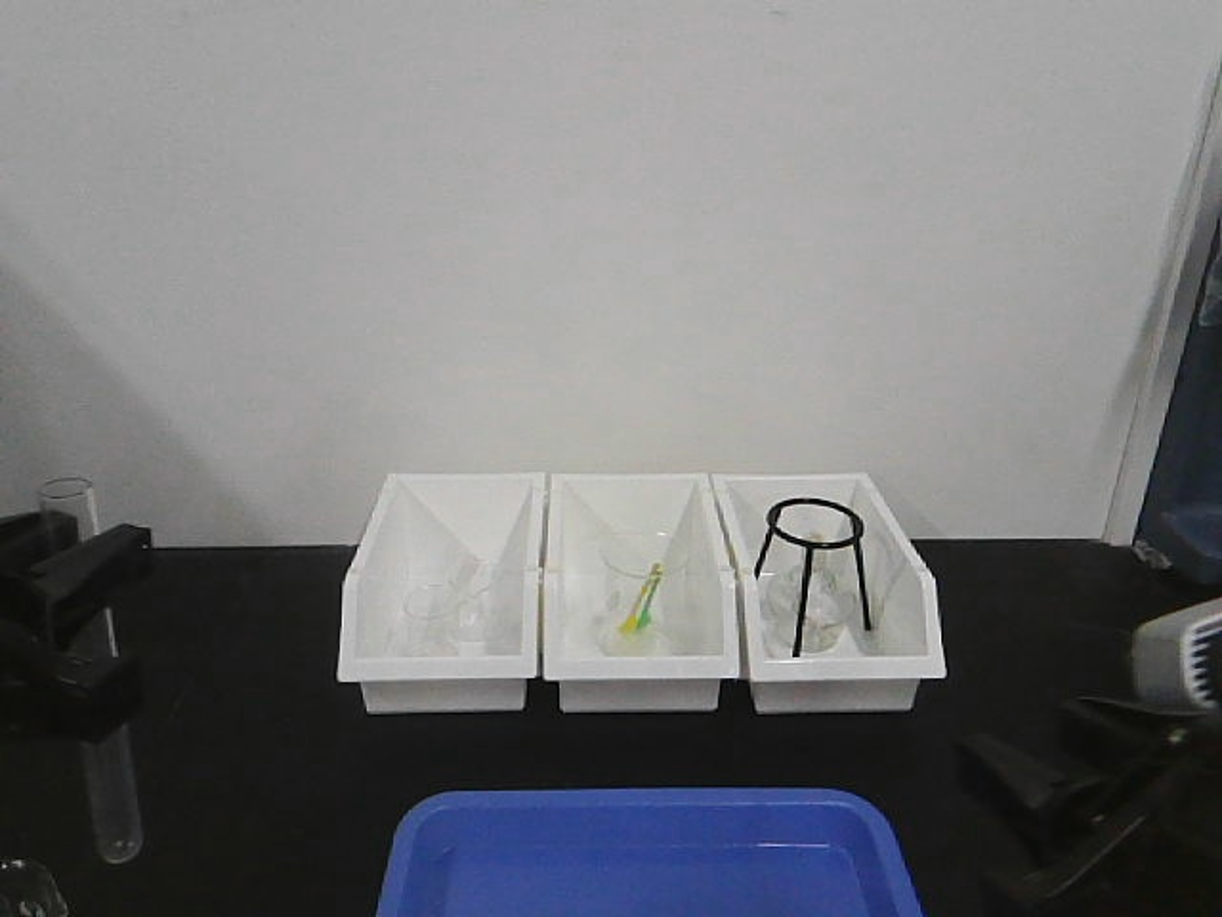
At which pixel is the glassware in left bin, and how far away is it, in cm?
(438, 618), 85.7 cm
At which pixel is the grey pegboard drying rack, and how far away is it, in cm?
(1182, 520), 96.3 cm
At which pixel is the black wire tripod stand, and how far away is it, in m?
(795, 501), 0.914 m
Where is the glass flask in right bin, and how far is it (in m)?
(829, 621), 0.853 m
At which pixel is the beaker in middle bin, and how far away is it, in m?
(634, 577), 0.937 m
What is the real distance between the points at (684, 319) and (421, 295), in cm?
25.6
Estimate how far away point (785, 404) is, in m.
0.952
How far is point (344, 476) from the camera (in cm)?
98.1
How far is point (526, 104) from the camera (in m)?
0.836
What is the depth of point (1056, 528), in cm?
102.5
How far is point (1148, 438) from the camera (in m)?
0.962
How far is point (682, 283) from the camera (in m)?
0.902
